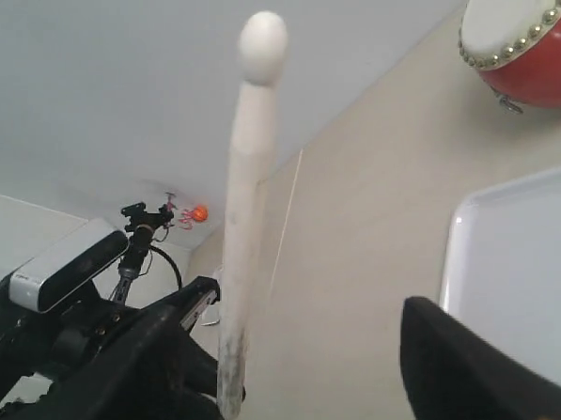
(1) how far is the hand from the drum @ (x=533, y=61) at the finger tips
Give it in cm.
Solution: About 31.2 centimetres.
